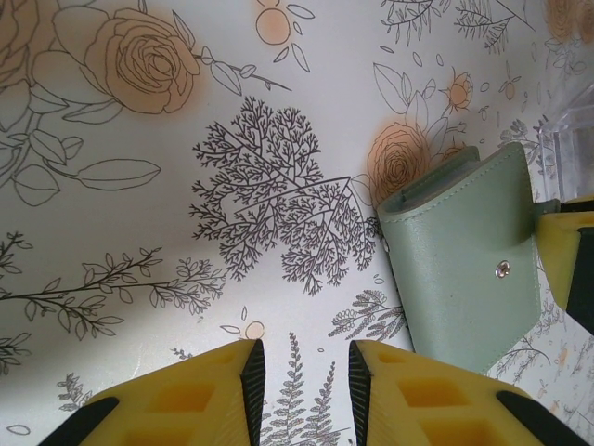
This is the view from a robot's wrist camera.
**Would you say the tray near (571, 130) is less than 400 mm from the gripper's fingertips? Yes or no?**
Yes

